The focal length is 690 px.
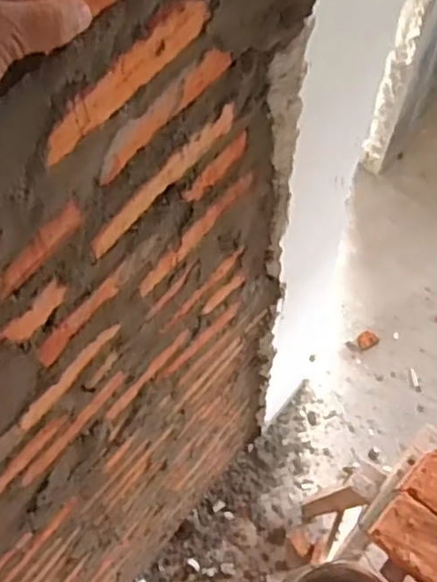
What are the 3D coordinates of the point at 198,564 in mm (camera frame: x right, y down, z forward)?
(-59, 802, 1954)

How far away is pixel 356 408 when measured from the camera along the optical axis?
7.022 ft

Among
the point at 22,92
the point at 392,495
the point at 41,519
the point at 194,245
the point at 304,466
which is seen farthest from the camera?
the point at 304,466

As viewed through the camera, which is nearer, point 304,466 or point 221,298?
point 221,298

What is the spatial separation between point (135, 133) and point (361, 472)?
39.18 inches

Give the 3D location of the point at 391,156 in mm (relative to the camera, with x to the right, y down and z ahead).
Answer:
(613, -470, 2445)

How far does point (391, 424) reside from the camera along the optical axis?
211.3 cm

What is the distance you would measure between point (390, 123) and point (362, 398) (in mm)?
860

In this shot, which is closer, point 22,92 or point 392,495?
point 22,92

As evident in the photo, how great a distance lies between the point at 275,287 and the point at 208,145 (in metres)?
0.49

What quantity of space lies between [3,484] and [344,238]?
1.68 m

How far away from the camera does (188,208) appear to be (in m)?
0.68

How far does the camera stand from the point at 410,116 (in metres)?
2.39

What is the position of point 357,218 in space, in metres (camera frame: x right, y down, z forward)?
(0.477, -0.246, 2.365)

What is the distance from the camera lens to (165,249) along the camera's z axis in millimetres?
689

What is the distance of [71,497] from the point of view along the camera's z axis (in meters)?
0.95

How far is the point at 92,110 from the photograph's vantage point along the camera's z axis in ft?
1.48

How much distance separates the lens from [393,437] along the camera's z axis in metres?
2.10

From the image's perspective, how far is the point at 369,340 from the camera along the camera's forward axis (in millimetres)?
2200

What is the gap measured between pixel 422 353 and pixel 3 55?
200.6 cm

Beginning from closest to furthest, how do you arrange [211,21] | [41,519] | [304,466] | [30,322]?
[211,21]
[30,322]
[41,519]
[304,466]

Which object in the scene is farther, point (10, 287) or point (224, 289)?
point (224, 289)

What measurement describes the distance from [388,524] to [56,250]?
879 mm
